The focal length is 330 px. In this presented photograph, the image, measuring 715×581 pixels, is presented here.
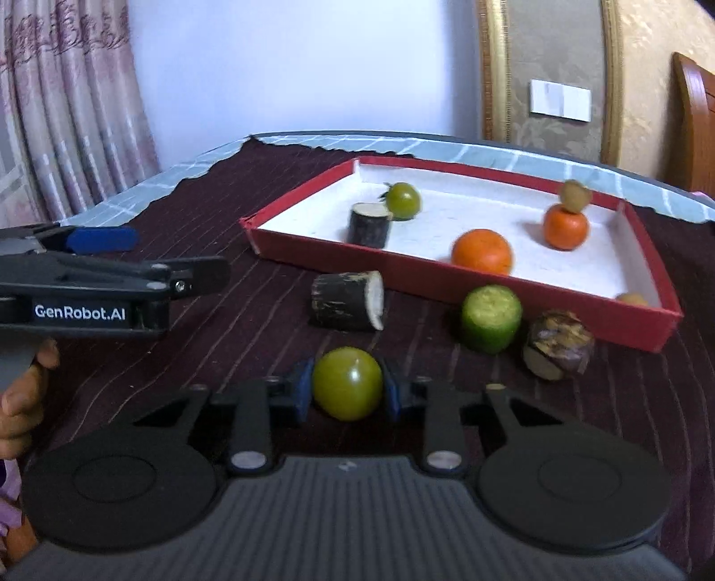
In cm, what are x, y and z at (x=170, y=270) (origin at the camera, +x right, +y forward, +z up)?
(-7.6, 13.1, 0.6)

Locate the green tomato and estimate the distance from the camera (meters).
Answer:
(347,383), 0.122 meters

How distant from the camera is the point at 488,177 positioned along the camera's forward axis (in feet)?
1.04

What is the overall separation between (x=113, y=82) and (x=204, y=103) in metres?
0.41

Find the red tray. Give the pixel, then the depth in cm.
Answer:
(424, 268), 19.5 cm

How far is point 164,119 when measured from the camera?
3.520 feet

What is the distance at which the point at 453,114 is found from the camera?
0.83 metres

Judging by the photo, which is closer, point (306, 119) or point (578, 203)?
point (578, 203)

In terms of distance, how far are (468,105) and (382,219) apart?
2.569 ft

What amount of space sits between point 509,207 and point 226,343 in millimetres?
291

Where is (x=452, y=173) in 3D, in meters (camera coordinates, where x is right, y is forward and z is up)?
(0.116, 0.337, 0.120)

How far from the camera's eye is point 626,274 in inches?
7.95

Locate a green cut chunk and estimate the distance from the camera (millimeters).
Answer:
(490,318), 161 millimeters

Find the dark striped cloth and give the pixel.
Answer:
[250,188]

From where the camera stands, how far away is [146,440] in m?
0.06

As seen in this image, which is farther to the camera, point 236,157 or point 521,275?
point 236,157

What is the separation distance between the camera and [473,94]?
776 millimetres

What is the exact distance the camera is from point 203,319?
225 millimetres

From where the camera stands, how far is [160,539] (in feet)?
0.11

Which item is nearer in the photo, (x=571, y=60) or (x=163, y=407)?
(x=163, y=407)

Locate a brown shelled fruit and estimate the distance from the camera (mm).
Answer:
(559, 344), 141 mm

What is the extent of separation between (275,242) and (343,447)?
165 millimetres
